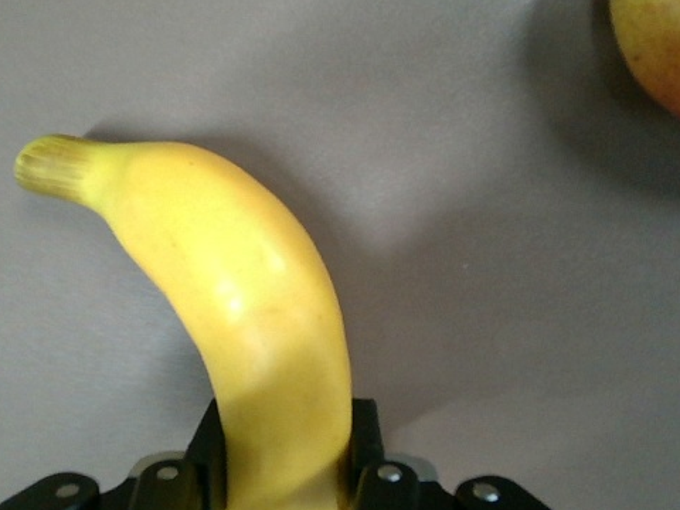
Estimate the camera's range to the banana at (x=244, y=320). Measure in millimetres. No need to be exact. Number only. -> 126
Depth to the spot at pixel (x=676, y=203), please. Measure in millimetres. No need to be exact. Number only. -> 156
When you look at this picture and think about how far things are from the camera, which would you say is nearer, the spot at pixel (x=247, y=435) or the spot at pixel (x=369, y=91)? -> spot at pixel (x=247, y=435)
So how far away from us is the spot at pixel (x=356, y=274) in this picture in millimetres? No need to be exact. Number only. -> 167
